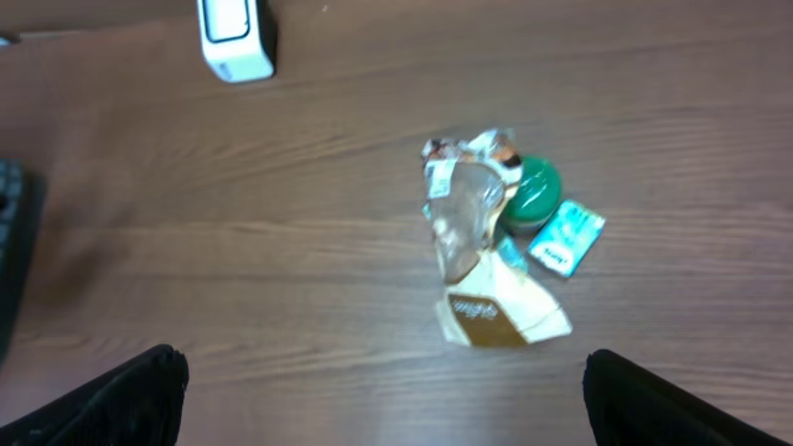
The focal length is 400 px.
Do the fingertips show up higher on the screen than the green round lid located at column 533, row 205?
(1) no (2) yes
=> 1
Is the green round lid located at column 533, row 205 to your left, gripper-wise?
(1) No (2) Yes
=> 1
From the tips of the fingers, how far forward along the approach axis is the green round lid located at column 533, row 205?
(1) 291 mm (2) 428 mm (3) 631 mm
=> 1
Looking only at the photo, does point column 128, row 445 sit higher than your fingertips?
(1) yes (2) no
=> 2
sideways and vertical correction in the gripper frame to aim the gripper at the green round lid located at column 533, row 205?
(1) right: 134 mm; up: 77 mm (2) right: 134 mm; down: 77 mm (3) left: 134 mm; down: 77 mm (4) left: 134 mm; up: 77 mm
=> 2
